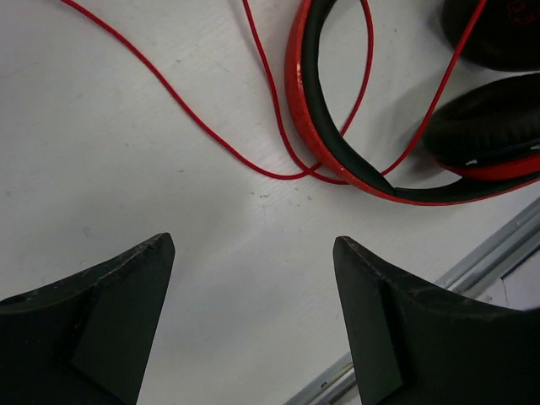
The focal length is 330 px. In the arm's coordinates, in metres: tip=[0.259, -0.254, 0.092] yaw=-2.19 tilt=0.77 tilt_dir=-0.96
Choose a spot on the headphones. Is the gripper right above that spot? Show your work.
Headphones: at (483, 137)
Spot straight below the gripper: (221, 212)
Gap right in the image ≈ 0.137 m
Gap up in the image ≈ 0.049 m
Image right, in the arm's axes = (cos(yaw), sin(yaw)) = (cos(-2.19), sin(-2.19)) = (-0.580, -0.814)
Image up, in the arm's axes = (-sin(yaw), cos(yaw)) = (0.814, -0.580)
Move = gap right × image right + gap up × image up = 0.137 × (-0.580, -0.814) + 0.049 × (0.814, -0.580) = (-0.040, -0.140) m
Target = tip + move = (0.259, -0.254) + (-0.040, -0.140) = (0.219, -0.394) m
Length of the move = √((-0.040)² + (-0.140)²) = 0.146 m
Lined up (within 0.02 m)? 0.146 ≥ 0.02, so no
